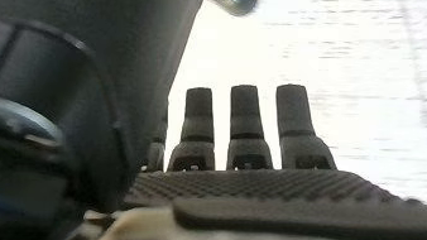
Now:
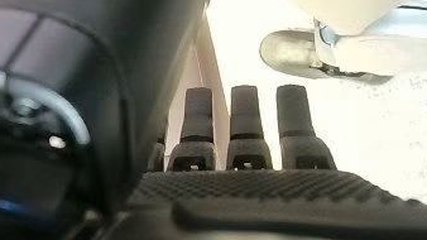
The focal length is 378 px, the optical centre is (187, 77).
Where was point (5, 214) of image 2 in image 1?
on the gripper
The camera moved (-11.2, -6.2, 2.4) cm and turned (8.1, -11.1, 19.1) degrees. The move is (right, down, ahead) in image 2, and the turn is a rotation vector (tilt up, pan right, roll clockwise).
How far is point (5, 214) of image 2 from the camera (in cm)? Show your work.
Same point in image 1: it moves with the camera, so can't triangulate
Estimated depth ≈ 5.1 cm
